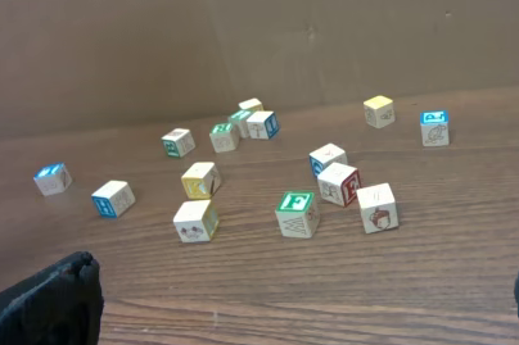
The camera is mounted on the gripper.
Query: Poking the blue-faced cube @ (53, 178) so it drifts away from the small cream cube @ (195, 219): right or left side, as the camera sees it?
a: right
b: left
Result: a: right
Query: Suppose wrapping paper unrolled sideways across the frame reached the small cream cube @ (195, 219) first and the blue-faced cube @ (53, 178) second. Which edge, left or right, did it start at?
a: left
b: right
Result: b: right
